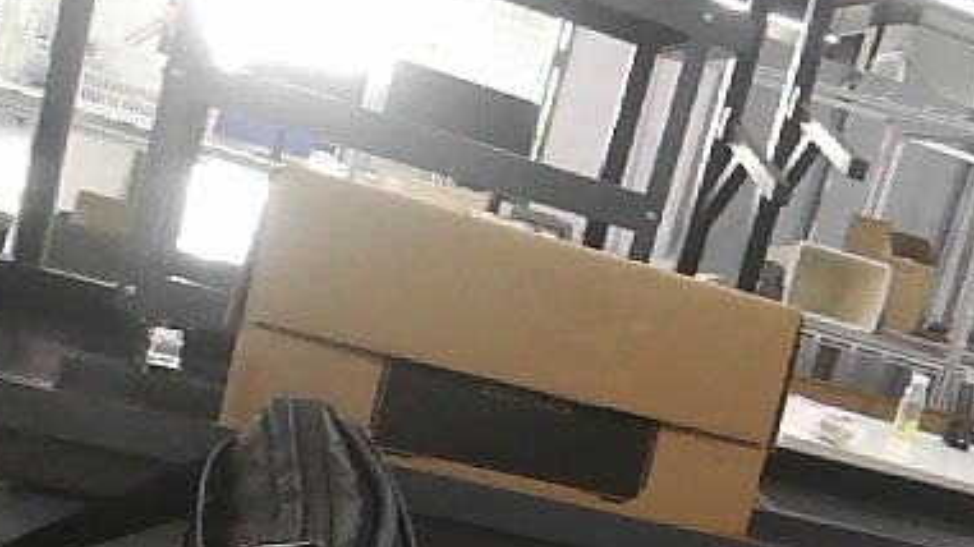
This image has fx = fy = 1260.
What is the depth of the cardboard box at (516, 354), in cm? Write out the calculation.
True span ≈ 48.1 cm
Endpoints: (249, 294), (777, 414)
Span in pixels = sqrt((777 - 249)^2 + (414 - 294)^2) = 541 px
Depth = focal length * true span / span in pixels = 1260 * 48.1 / 541 = 112.0 cm
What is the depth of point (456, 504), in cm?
109.4
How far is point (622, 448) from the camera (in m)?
1.165
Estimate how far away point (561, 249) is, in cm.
110.2
